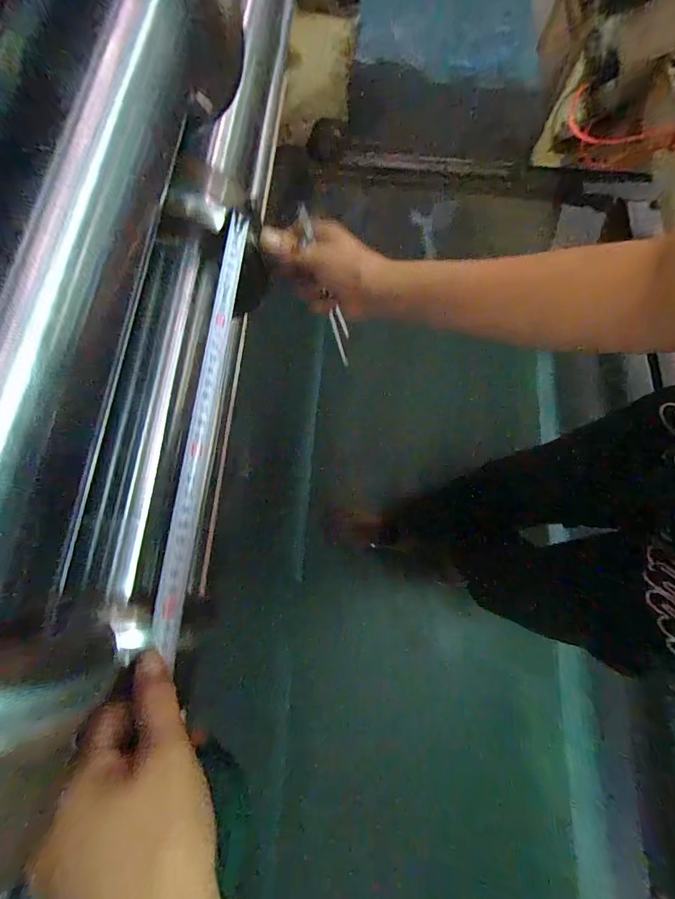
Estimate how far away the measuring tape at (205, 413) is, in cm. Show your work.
Edge pixels: (241, 223), (161, 653)
Physical size ≈ 30.9 cm
Size in the image = √((241 - 161)² + (653 - 223)²) = 437 px
Focal length ≈ 380 px
Depth = focal length × physical size / size in the image = 380 × 30.9 / 437 = 26.9 cm
